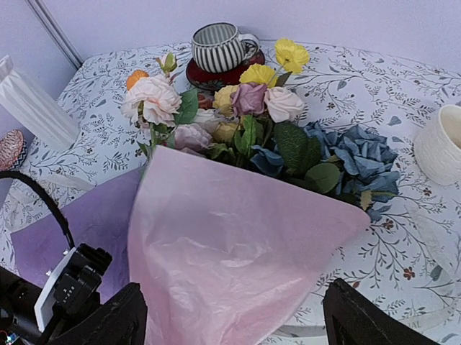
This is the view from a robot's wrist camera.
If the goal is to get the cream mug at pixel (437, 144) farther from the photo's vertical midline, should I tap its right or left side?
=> left
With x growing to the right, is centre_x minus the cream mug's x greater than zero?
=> no
